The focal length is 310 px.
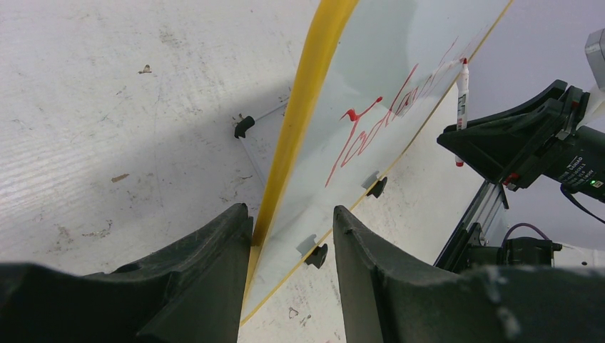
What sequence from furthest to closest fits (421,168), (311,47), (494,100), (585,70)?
(494,100), (585,70), (421,168), (311,47)

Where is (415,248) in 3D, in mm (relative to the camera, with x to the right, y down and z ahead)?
(188, 119, 504)

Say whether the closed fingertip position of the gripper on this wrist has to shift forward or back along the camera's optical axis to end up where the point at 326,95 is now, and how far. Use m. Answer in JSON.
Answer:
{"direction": "back", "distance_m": 0.055}

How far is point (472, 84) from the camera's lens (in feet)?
2.48

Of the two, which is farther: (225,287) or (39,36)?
(39,36)

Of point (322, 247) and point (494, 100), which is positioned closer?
point (322, 247)

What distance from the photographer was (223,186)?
0.29 m

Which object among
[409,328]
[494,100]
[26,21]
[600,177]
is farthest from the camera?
[494,100]

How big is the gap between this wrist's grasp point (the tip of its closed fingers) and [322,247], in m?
0.20

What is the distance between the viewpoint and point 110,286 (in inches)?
1.68

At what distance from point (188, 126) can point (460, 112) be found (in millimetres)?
288

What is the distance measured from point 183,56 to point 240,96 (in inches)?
2.51

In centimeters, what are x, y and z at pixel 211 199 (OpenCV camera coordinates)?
(-8.2, 2.2, 28.3)

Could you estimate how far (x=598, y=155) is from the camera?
0.886 ft

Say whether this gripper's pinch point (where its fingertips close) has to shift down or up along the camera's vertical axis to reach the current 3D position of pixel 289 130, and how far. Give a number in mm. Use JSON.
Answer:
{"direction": "up", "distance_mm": 31}

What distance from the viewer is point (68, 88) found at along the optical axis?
221mm

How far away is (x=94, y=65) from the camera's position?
0.23m

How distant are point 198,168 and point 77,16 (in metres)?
0.14

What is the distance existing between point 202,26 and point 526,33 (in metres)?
0.69

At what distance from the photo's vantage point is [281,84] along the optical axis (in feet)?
1.17

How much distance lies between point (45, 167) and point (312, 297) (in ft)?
0.90

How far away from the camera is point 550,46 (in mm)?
628

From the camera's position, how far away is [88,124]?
0.23 meters

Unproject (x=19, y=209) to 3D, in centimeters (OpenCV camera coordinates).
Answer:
(-18.0, 2.2, 19.5)

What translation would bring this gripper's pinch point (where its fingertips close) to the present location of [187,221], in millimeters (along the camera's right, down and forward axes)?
(-92, 23, 116)

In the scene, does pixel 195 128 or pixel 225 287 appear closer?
pixel 225 287

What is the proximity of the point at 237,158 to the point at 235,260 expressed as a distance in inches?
7.90
